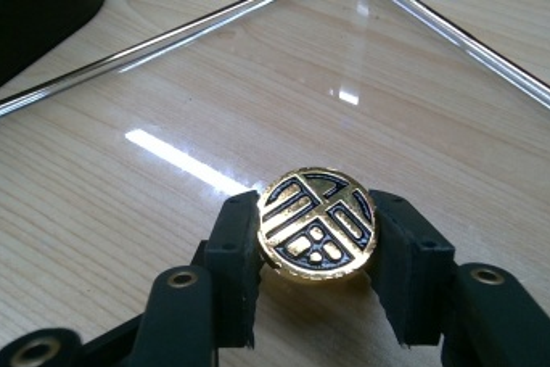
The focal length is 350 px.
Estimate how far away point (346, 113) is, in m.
0.148
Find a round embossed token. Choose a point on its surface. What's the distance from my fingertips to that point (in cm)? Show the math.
Where the fingertips would meet: pixel (310, 213), depth: about 11.2 cm
Round embossed token: pixel (316, 224), depth: about 8.8 cm
Forward = object depth - fingertip depth = 8.8 - 11.2 = -2.4 cm
Right of the fingertips: about 0.0 cm
Down from the fingertips: about 0.1 cm
Total distance = sqrt(forward^2 + right^2 + down^2) = sqrt((-2.4)^2 + 0.0^2 + 0.1^2) = 2.4 cm
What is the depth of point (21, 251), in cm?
11.7
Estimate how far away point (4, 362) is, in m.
0.050
